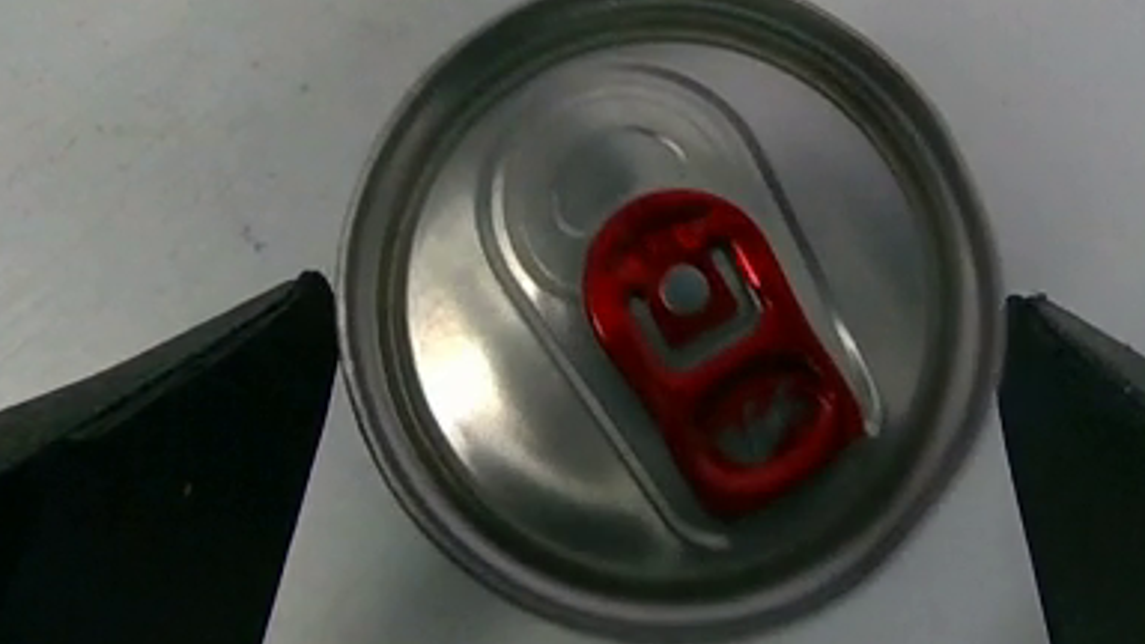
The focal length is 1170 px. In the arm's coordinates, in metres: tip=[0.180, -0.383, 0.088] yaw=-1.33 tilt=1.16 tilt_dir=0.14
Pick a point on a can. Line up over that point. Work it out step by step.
Can: at (675, 311)
Going straight down, the gripper lands at: (662, 316)
Offset right in the picture ≈ -0.009 m
Offset up in the picture ≈ -0.009 m
Picture right, in the arm's axes = (cos(yaw), sin(yaw)) = (cos(-1.33), sin(-1.33)) = (0.238, -0.971)
Picture up, in the arm's axes = (-sin(yaw), cos(yaw)) = (0.971, 0.238)
Move = offset right · picture right + offset up · picture up = -0.009 · (0.238, -0.971) + (-0.009) · (0.971, 0.238) = (-0.011, 0.007) m
Target = tip + move = (0.180, -0.383) + (-0.011, 0.007) = (0.169, -0.376) m
Length of the move = √((-0.011)² + 0.007²) = 0.013 m
Lined up already (within 0.02 m)? 0.013 < 0.02, so yes
